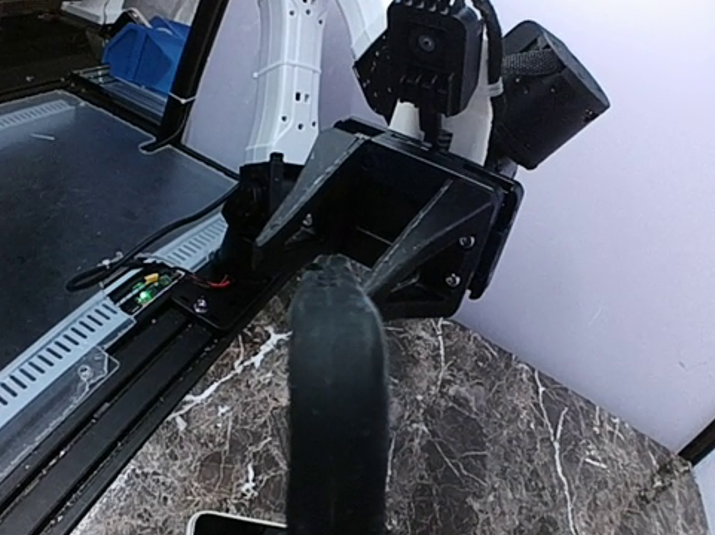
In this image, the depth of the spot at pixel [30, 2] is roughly 270.2 cm.
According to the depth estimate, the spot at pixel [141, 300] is 45.9 cm from the camera.
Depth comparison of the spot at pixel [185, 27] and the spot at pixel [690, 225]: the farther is the spot at pixel [185, 27].
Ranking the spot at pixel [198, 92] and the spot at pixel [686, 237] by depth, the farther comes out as the spot at pixel [198, 92].
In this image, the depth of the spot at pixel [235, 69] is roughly 68.3 cm.
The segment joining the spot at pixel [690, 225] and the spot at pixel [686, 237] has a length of 1.8 cm.
